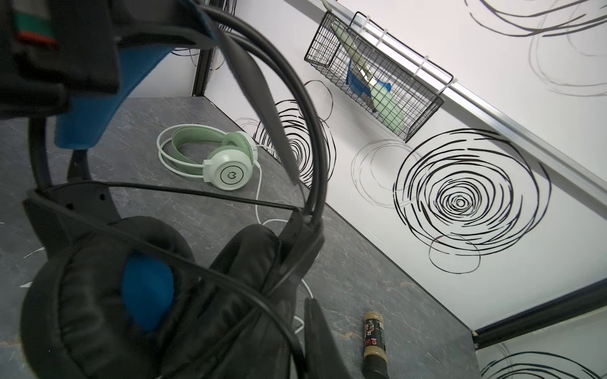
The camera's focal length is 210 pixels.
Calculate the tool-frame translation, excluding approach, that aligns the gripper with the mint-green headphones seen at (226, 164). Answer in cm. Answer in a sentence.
You'd move 14.7 cm to the left and 7.8 cm down.
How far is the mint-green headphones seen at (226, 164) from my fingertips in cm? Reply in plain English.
Distance from the fingertips to the mint-green headphones seen at (226, 164): 40.8 cm.
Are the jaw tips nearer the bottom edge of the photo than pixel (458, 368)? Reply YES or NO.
NO.
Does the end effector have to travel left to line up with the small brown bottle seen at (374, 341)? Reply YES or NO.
NO
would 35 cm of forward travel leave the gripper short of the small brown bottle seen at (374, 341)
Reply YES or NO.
NO
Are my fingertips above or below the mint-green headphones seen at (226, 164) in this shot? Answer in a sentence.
The fingertips appear below the mint-green headphones seen at (226, 164) in the shot.
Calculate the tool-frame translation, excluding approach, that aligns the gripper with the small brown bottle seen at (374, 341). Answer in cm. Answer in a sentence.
In the end effector's frame, pointing the fingers straight at the small brown bottle seen at (374, 341) calls for a shift of 14.6 cm to the right and 32.5 cm down.
